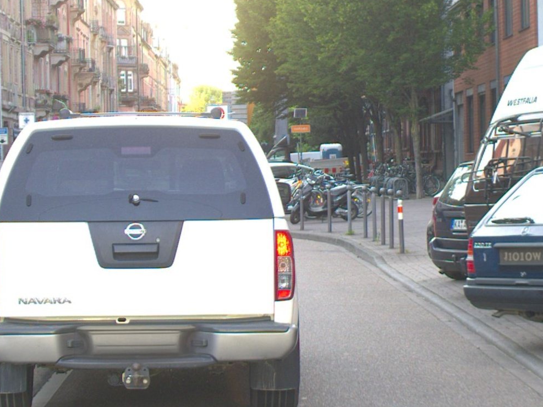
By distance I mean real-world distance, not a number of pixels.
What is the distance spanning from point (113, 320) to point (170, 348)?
1.10ft

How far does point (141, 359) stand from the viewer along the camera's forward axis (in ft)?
32.2

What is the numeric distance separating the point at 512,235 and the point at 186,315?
511cm

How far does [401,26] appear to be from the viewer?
5730cm

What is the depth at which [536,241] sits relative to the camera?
46.2 feet

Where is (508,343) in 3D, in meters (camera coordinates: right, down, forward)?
(1.94, 1.14, 15.50)

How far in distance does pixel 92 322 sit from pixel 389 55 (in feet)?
156

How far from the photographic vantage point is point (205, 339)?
9870 mm

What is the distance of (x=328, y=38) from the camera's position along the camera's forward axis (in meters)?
64.7

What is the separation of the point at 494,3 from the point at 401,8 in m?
14.9

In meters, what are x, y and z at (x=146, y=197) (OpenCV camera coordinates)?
(-0.65, -0.03, 9.87)

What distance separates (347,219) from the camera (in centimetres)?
3783

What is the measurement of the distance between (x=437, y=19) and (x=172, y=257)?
4716cm

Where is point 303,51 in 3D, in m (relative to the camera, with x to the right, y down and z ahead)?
(1.29, -6.01, 75.08)

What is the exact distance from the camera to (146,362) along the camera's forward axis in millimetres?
9864

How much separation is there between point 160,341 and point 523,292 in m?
5.06

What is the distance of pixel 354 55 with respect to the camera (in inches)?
2281

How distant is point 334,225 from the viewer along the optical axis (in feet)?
128
